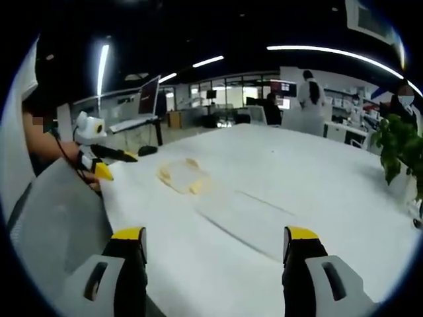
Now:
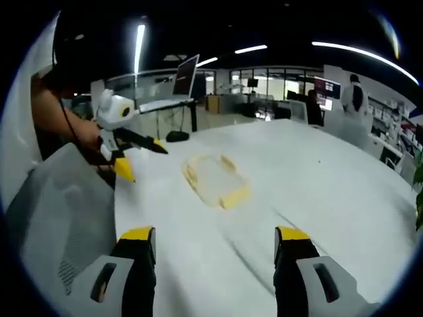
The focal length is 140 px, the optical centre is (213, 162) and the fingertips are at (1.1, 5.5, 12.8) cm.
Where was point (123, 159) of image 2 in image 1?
[102, 163]
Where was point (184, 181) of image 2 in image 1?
[158, 181]
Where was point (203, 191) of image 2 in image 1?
[176, 185]
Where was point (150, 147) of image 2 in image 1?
[122, 159]
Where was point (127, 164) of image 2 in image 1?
[106, 167]
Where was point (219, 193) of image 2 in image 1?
[189, 185]
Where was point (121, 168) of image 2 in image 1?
[102, 171]
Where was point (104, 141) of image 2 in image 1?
[84, 153]
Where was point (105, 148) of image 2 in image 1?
[86, 158]
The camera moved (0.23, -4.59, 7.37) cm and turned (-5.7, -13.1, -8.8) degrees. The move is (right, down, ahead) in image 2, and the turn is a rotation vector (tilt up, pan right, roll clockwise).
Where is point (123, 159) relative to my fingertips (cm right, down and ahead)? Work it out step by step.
Same point in image 1: (102, 163)
Lens distortion: too large to triangulate
Depth by eye ~ 21.4 cm
Right of the camera ~ -16.2 cm
Down from the camera ~ -0.5 cm
From the fingertips = (right, down, depth) - fingertips = (-16.2, -0.5, 21.4) - (1.1, 5.5, 12.8) = (-17.3, -6.0, 8.6) cm
Between the fingers? no
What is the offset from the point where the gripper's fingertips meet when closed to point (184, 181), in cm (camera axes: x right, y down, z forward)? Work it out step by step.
Same point in image 1: (158, 181)
Lens distortion: small
Without the rotation = (158, 181) rotated by (5.7, 13.1, 8.8) degrees = (192, 161)
Shift in y = 161 - 181 = -20 px
Pixels from centre = 161 - 162 = -1 px
Depth = (focal length * move down - pixels from centre * move ahead) / shift = (140 * (-4.59) - (-1) * 7.37) / (-20) = (-642.6 - (-7.37)) / (-20) = -635.23 / (-20) = 31.8 cm
Right of the camera ~ -6.9 cm
Down from the camera ~ 4.6 cm
From the fingertips = (right, down, depth) - fingertips = (-6.9, 4.6, 31.8) - (1.1, 5.5, 12.8) = (-8.0, -0.9, 19.0) cm
Between the fingers? no
